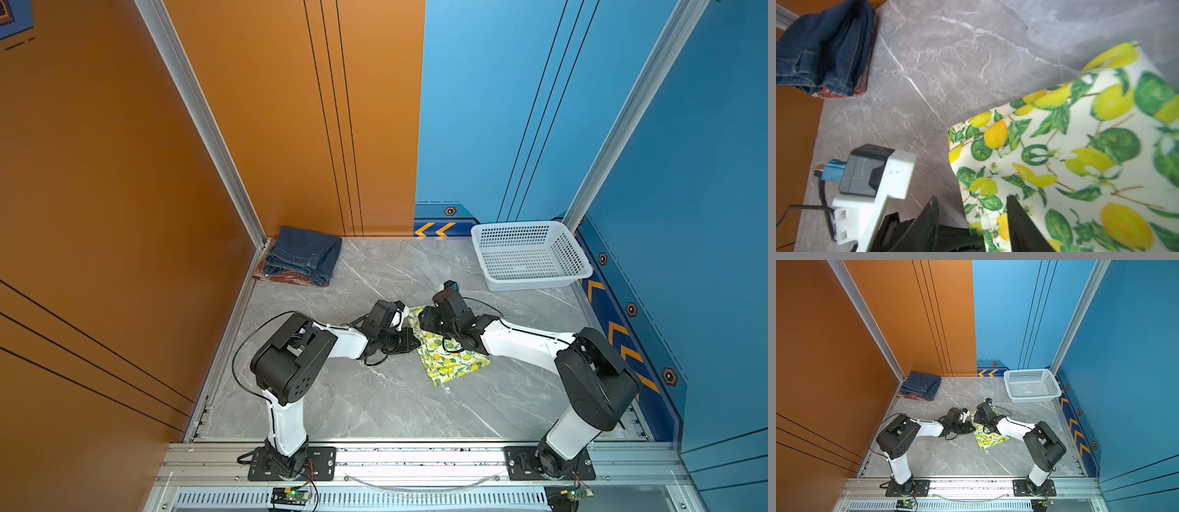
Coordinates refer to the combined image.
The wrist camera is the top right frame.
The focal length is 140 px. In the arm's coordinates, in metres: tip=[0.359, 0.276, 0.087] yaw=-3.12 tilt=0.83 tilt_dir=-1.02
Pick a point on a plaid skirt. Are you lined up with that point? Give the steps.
Plaid skirt: at (861, 89)
Going straight down, the gripper lands at: (992, 190)
Offset right in the picture ≈ -0.323 m
Offset up in the picture ≈ 0.172 m
Picture right, in the arm's axes = (cos(yaw), sin(yaw)) = (cos(-3.12), sin(-3.12)) = (-1.000, -0.022)
Picture up, in the arm's axes = (-sin(yaw), cos(yaw)) = (0.022, -1.000)
Move = offset right × picture right + offset up × picture up = -0.323 × (-1.000, -0.022) + 0.172 × (0.022, -1.000) = (0.327, -0.165) m
Goal = tip + move = (0.359, 0.276) + (0.327, -0.165) = (0.686, 0.111) m
Distance to move = √(0.327² + (-0.165)²) = 0.366 m
Lined up (within 0.02 m)? 0.366 ≥ 0.02, so no
